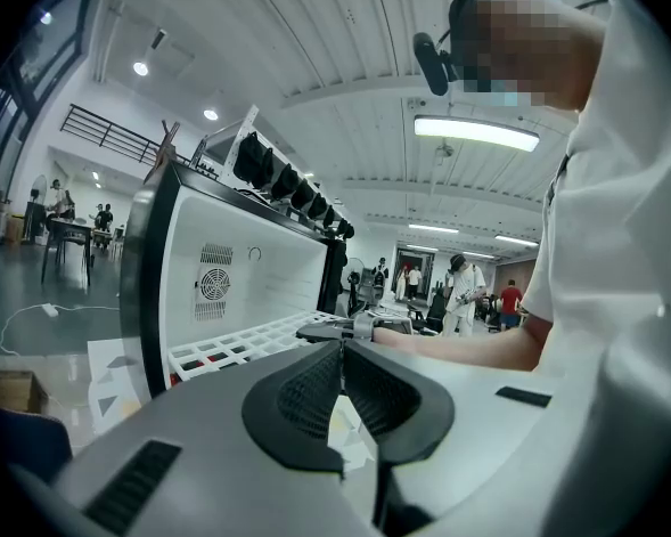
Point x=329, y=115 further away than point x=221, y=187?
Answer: yes
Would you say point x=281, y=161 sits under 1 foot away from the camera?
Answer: no
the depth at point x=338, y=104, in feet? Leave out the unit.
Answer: 4.5
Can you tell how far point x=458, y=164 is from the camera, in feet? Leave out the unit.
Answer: 6.1
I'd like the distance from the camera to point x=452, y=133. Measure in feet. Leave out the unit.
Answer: 3.5
